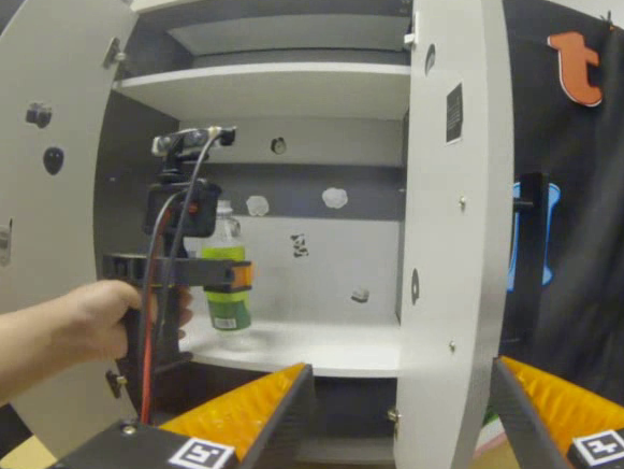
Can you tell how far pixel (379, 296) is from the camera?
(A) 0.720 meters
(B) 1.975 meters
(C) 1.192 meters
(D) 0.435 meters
(A) 0.720 meters
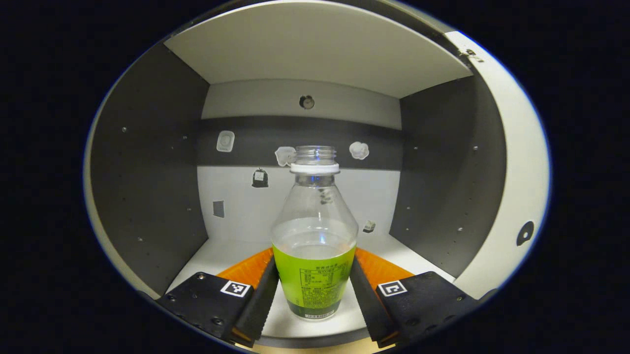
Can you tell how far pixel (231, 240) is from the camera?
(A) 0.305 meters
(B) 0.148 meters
(A) 0.305 meters
